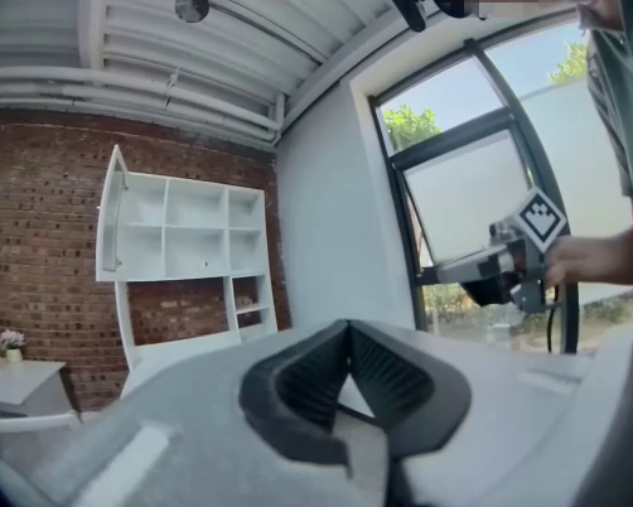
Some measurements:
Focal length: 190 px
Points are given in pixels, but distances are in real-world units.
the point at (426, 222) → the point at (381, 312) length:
0.7 m.
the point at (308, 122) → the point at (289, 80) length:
0.5 m.
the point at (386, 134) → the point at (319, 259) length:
1.1 m.
